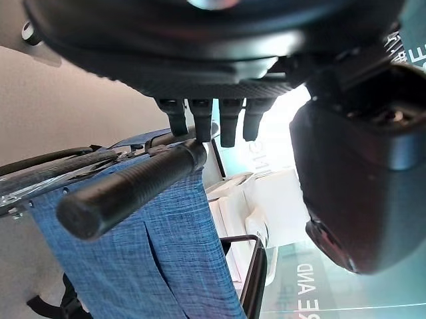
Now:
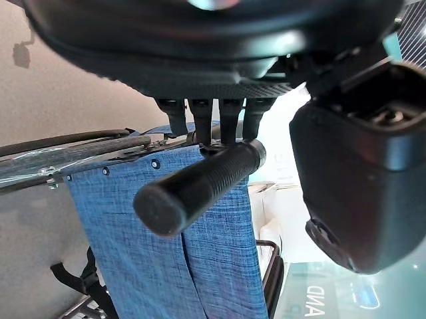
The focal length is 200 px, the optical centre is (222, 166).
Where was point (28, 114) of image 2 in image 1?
out of view
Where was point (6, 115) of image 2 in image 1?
out of view
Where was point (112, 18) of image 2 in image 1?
on the gripper
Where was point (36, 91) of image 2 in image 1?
out of view
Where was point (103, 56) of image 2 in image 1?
on the gripper
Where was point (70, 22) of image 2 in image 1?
on the gripper
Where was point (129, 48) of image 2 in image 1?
on the gripper
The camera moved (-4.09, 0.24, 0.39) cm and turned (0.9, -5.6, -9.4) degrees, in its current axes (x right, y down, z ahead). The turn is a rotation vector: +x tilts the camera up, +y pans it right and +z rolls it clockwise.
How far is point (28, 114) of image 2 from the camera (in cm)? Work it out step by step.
Same point in image 1: out of view, so can't triangulate
Depth ~ 63.3 cm
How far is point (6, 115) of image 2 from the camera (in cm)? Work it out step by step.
Same point in image 1: out of view, so can't triangulate
Depth ~ 58.1 cm
